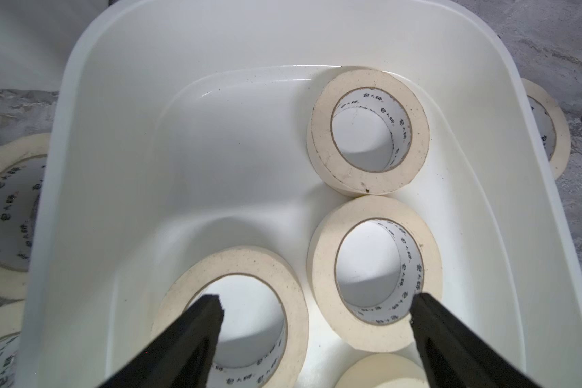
The real width of the tape roll at (365, 88) is roughly 12.0 cm.
From where the picture was taken, the shallow off-white plastic storage box is about 21.7 cm away.
